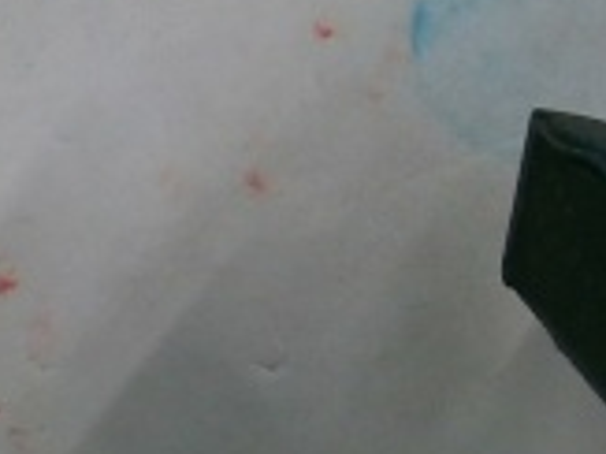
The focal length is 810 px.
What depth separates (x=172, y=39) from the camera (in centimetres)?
14.2

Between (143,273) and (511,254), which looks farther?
(143,273)

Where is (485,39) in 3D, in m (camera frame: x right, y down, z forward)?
(0.028, -0.030, 0.134)

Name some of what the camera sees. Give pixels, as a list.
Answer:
- blue ring (578, 20)

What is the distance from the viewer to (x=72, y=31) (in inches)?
5.73

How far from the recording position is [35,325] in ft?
0.41

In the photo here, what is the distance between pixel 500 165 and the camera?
0.13 meters

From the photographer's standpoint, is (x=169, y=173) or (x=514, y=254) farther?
(x=169, y=173)

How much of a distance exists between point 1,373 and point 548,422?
0.08 m

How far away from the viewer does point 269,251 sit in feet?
0.41

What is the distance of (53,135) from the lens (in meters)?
0.14

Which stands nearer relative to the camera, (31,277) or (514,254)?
(514,254)

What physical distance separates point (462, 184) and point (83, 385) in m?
0.07

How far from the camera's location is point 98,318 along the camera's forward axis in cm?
12.6

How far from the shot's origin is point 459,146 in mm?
128

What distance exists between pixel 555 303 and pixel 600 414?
0.03 meters

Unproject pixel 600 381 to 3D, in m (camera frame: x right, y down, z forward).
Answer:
(0.030, 0.016, 0.089)
